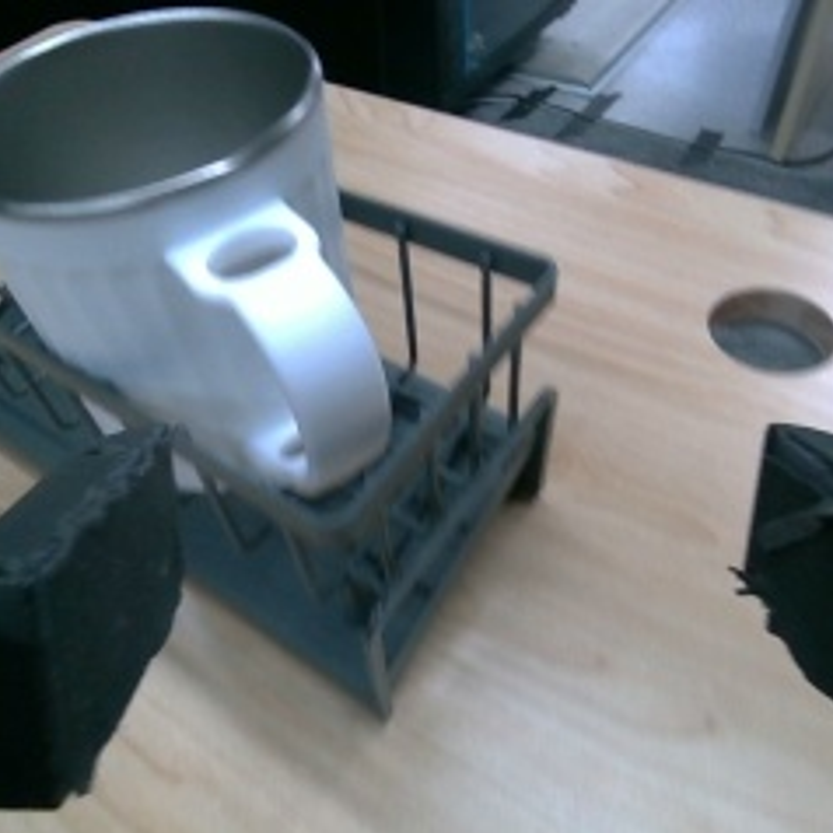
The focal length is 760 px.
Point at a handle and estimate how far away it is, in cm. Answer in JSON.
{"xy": [257, 271], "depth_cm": 15.5}
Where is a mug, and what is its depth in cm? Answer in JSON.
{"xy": [197, 260], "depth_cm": 14.8}
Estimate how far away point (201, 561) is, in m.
0.243
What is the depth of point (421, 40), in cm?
140.7
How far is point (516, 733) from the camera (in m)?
0.216
